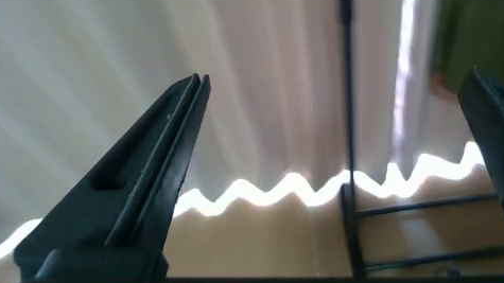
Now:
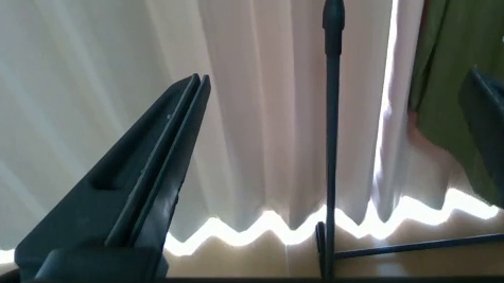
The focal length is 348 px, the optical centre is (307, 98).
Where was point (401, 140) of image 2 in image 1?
[423, 101]
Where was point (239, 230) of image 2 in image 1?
[265, 190]
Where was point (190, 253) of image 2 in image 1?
[219, 214]
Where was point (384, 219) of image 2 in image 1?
[406, 178]
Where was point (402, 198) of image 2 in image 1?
[422, 156]
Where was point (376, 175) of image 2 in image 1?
[396, 136]
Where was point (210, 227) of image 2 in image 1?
[237, 188]
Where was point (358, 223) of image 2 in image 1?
[380, 183]
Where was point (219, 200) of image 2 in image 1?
[242, 163]
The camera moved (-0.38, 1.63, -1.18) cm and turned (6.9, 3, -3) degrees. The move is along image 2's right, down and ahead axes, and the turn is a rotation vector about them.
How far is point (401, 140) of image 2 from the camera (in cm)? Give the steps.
Same point in image 1: (423, 101)
Lens distortion: small
Corrected for the turn = (423, 101) rotated by (-6.9, -3, 3) degrees = (403, 148)
Shift in y = 148 - 140 = 8 px, too small to triangulate
Depth ≈ 87.5 cm
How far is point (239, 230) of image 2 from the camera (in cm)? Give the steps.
Same point in image 1: (265, 190)
Lens distortion: small
Corrected for the turn = (265, 190) rotated by (-6.9, -3, 3) degrees = (238, 235)
Shift in y = 235 - 230 = 5 px, too small to triangulate
Depth ≈ 108.7 cm
